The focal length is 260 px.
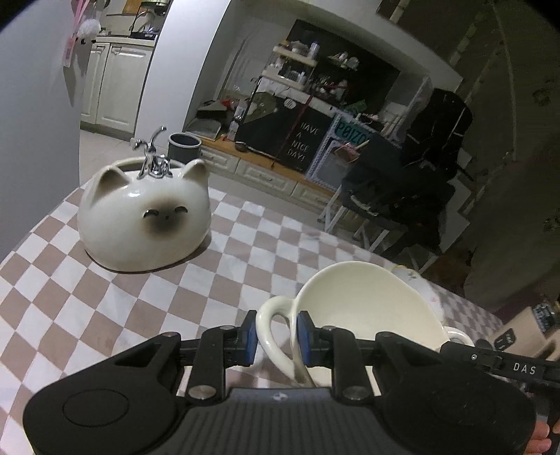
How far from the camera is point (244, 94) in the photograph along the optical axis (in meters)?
1.924

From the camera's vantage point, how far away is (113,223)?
0.232 metres

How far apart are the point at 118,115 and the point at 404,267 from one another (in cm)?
230.7

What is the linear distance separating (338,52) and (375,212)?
1.288 metres

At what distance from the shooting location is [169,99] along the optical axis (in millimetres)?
1575

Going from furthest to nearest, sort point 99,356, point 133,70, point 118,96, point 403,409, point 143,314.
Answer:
point 118,96, point 133,70, point 143,314, point 99,356, point 403,409

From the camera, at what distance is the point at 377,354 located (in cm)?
9.2

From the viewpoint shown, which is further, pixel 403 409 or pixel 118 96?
pixel 118 96

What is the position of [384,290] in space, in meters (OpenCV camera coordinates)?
(0.095, 0.031, 0.222)

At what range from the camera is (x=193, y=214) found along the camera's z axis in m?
0.290

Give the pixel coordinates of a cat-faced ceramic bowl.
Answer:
[144,217]

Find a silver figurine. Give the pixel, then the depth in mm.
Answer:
(153,156), 244 mm

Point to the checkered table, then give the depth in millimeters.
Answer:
[70,298], 221 millimeters

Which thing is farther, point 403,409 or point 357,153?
point 357,153

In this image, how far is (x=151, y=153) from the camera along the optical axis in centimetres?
23.5

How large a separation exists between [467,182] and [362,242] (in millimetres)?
1110

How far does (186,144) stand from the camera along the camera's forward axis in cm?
174.1

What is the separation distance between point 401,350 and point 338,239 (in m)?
0.455

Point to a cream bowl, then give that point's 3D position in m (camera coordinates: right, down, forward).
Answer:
(368, 307), at (0.079, 0.046, 0.220)

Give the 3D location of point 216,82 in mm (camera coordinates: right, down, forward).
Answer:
(-521, -1438, 1774)

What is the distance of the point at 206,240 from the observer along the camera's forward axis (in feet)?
1.235
